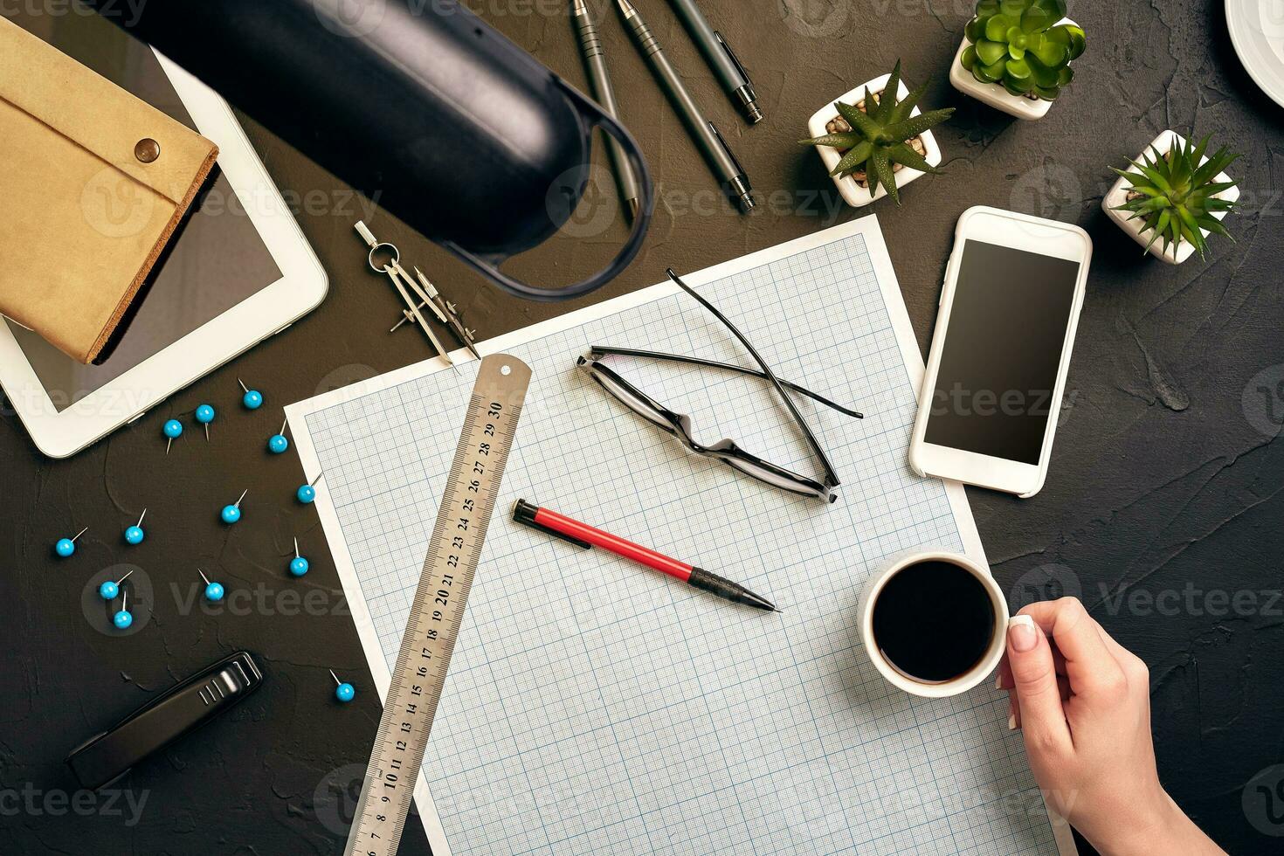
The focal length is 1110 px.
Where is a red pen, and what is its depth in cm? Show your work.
Location: (633, 551)
Edges: (513, 507), (777, 610)
Apparent span = √((777 - 513)² + (610 - 507)²) = 283 px
Real span ≈ 14.2 cm
Depth = focal length · real span / apparent span = 1110 · 14.2 / 283 = 55.7 cm
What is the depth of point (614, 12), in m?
0.561
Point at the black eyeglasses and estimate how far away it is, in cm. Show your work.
Location: (721, 447)
Edges: (592, 347), (838, 483)
Apparent span = √((838 - 592)² + (483 - 347)²) = 281 px
Real span ≈ 14.0 cm
Depth = focal length · real span / apparent span = 1110 · 14.0 / 281 = 55.3 cm
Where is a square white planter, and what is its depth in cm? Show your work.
Location: (1136, 224)
Edges: (1147, 251), (1180, 135)
Apparent span = √((1180 - 1147)² + (251 - 135)²) = 121 px
Real span ≈ 5.9 cm
Depth = focal length · real span / apparent span = 1110 · 5.9 / 121 = 54.1 cm
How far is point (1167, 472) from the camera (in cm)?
56.6
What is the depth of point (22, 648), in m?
0.570
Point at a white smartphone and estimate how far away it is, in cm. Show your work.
Location: (1002, 350)
Edges: (973, 484), (1027, 215)
Apparent span = √((1027 - 973)² + (484 - 215)²) = 274 px
Real span ≈ 13.7 cm
Depth = focal length · real span / apparent span = 1110 · 13.7 / 274 = 55.5 cm
